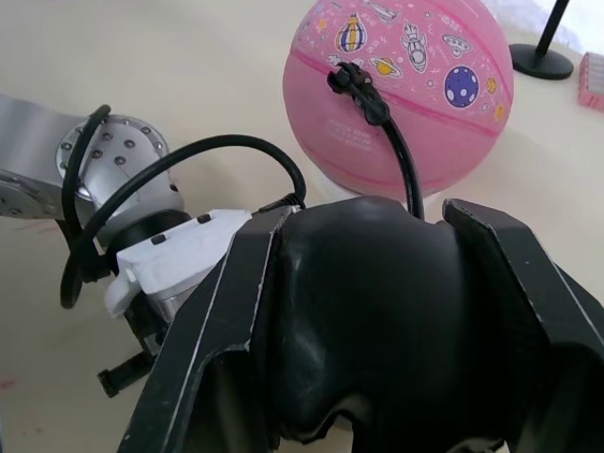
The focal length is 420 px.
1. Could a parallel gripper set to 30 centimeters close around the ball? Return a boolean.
True
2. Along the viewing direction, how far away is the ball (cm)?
24.9 centimeters
